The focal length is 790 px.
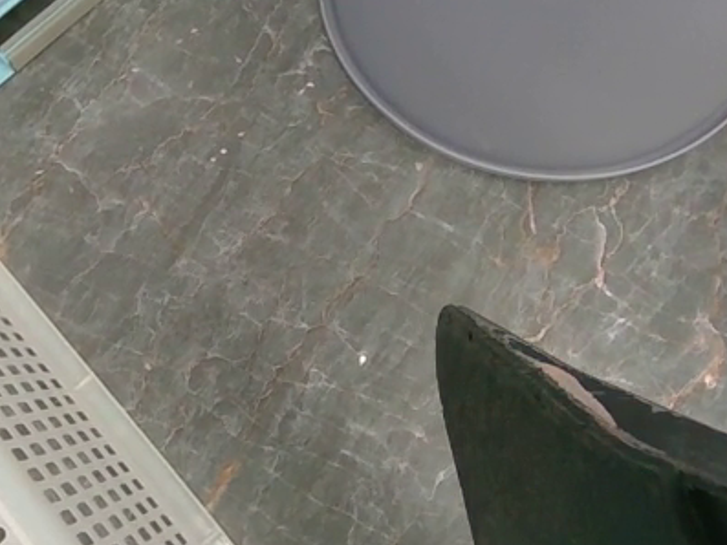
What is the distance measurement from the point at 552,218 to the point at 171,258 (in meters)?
0.195

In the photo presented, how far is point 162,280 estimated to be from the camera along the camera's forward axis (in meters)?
0.401

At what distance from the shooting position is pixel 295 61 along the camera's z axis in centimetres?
43.7

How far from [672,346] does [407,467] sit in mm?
140

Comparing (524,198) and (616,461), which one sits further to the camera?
(524,198)

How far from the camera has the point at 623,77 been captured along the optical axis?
1.122ft

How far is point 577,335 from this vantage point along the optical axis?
411 mm

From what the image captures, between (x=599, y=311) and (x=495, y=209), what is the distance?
0.230 feet

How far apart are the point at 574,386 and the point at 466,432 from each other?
3.2cm

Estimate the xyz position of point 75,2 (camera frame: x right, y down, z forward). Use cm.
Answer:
(-16.4, -15.5, 42.5)

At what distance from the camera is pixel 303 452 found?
0.386 meters

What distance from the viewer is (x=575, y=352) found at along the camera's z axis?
40.9cm

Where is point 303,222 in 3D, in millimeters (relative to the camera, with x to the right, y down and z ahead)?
(-33, -26, 414)

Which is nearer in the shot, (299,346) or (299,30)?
(299,346)

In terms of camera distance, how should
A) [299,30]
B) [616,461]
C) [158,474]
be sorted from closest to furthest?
[616,461]
[158,474]
[299,30]

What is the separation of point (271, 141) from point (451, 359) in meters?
0.299

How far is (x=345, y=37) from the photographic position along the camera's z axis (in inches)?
16.84

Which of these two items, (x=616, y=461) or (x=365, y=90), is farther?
(x=365, y=90)

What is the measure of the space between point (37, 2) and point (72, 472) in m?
0.256

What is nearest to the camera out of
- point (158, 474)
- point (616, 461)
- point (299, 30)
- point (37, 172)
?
point (616, 461)

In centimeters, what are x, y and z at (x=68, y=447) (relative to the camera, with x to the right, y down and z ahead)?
(-12.7, 7.6, 32.8)

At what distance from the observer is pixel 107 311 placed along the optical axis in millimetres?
394

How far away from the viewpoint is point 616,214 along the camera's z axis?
1.403 ft
